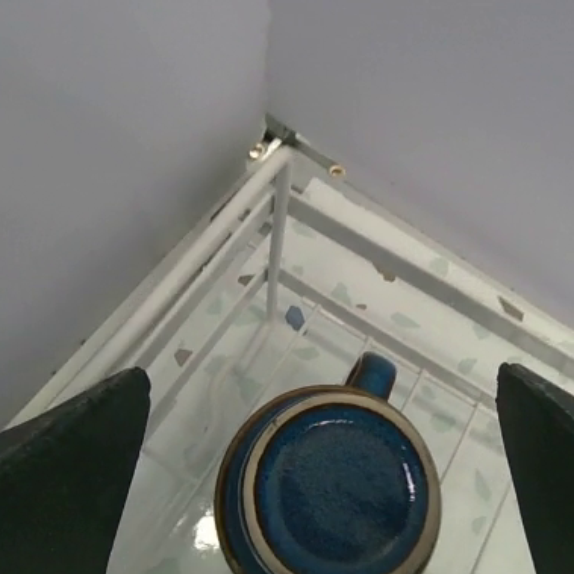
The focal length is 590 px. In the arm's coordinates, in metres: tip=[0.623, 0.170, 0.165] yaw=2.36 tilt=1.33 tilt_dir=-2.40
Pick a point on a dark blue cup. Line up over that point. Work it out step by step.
Dark blue cup: pixel (330, 503)
Spot straight below the gripper: (318, 390)
Gap right in the image: about 0.003 m
Gap up in the image: about -0.029 m
Image right, in the arm's axes = (cos(yaw), sin(yaw)) = (cos(2.36), sin(2.36)) = (-0.710, 0.704)
Image up, in the arm's axes = (-sin(yaw), cos(yaw)) = (-0.704, -0.710)
Move = gap right * image right + gap up * image up = 0.003 * (-0.710, 0.704) + (-0.029) * (-0.704, -0.710) = (0.018, 0.023) m
Target = tip + move = (0.623, 0.170) + (0.018, 0.023) = (0.641, 0.193) m
Distance to move = sqrt(0.018^2 + 0.023^2) = 0.029 m
Lined up before the move (within 0.02 m)? 0.029 >= 0.02, so no
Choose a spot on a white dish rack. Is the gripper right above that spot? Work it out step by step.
White dish rack: pixel (279, 193)
Spot straight below the gripper: (318, 390)
Gap right in the image: about -0.013 m
Gap up in the image: about 0.073 m
Image right, in the arm's axes = (cos(yaw), sin(yaw)) = (cos(2.36), sin(2.36)) = (-0.710, 0.704)
Image up, in the arm's axes = (-sin(yaw), cos(yaw)) = (-0.704, -0.710)
Move = gap right * image right + gap up * image up = -0.013 * (-0.710, 0.704) + 0.073 * (-0.704, -0.710) = (-0.042, -0.061) m
Target = tip + move = (0.623, 0.170) + (-0.042, -0.061) = (0.581, 0.109) m
Distance to move = sqrt((-0.042)^2 + (-0.061)^2) = 0.074 m
Lined up (within 0.02 m)? 0.074 >= 0.02, so no
